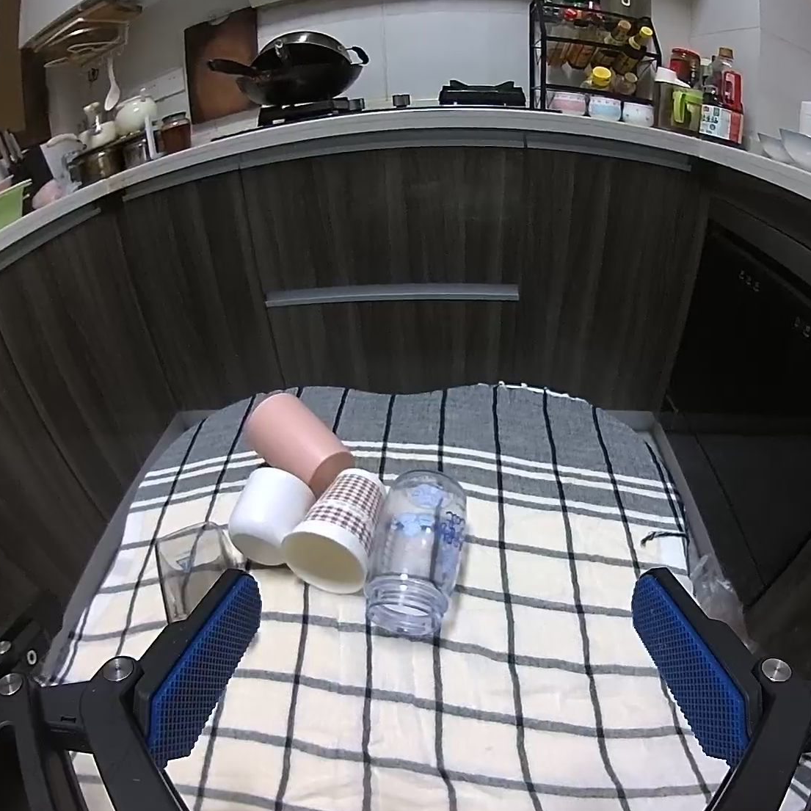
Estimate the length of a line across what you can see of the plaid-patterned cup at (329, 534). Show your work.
Real size ~ 10.4 cm
Edge pixels: (318, 587), (345, 469)
Size in pixels = sqrt((345 - 318)**2 + (587 - 469)**2) = 121 px
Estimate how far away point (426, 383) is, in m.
1.122
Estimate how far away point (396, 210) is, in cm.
83.5
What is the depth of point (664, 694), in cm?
27.2
